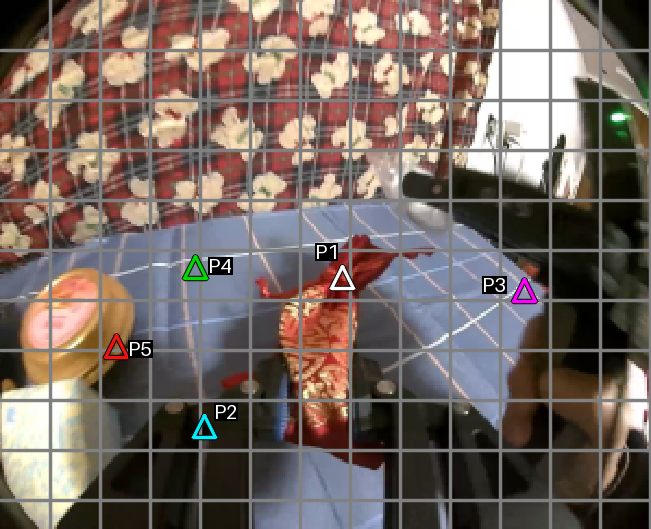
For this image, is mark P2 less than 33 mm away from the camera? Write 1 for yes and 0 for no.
0
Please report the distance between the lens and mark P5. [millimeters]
118
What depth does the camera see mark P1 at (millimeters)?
121
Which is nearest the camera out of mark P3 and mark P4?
mark P4
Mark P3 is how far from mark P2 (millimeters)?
445
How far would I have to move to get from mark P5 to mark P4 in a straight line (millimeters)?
139
